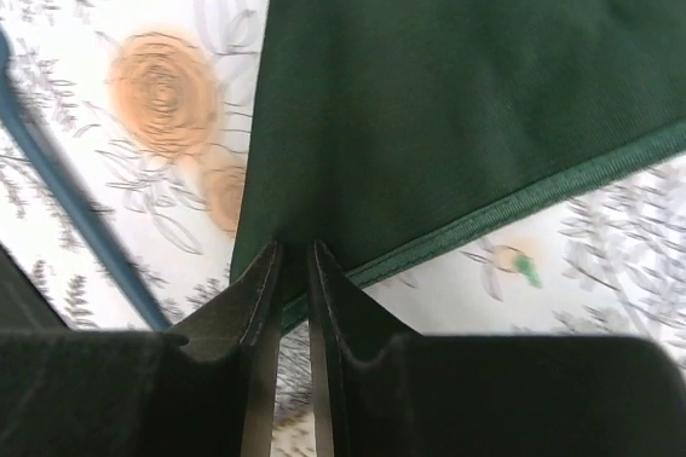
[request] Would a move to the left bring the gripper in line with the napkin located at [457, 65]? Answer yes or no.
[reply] No
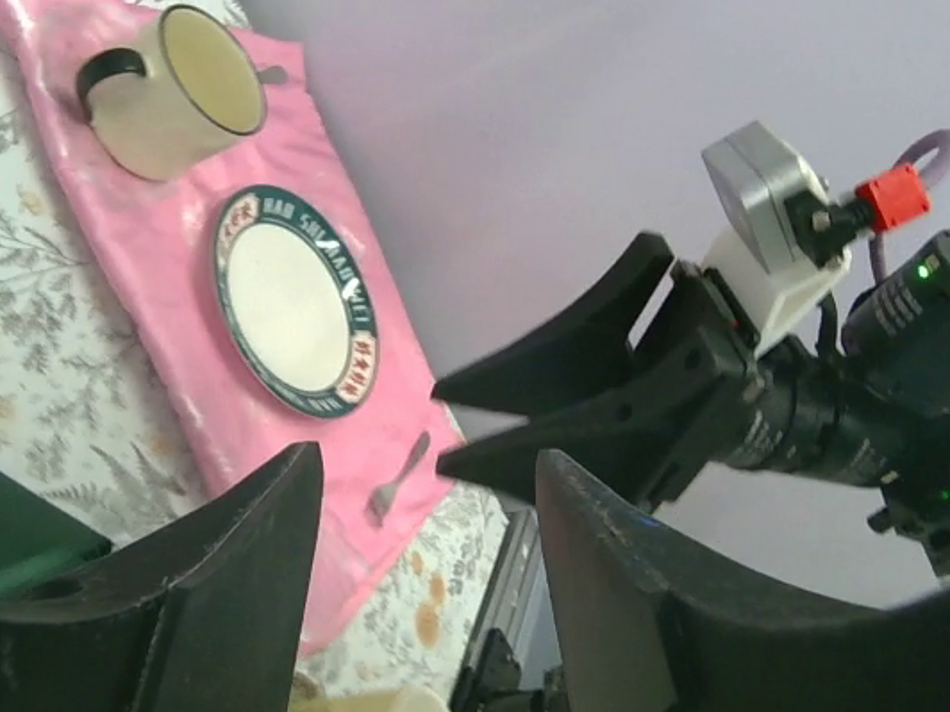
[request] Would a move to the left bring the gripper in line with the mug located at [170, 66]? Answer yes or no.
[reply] Yes
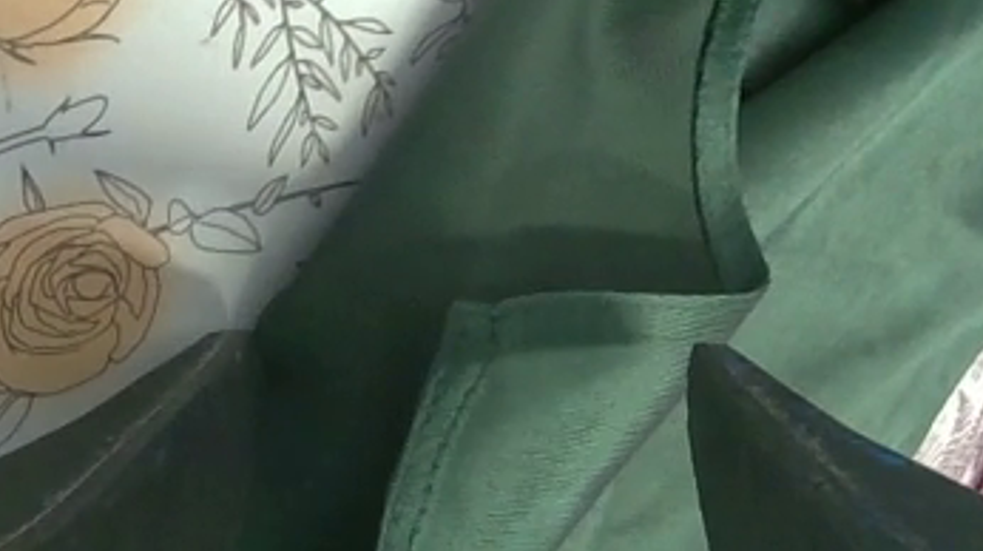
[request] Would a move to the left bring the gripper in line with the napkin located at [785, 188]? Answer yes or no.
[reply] No
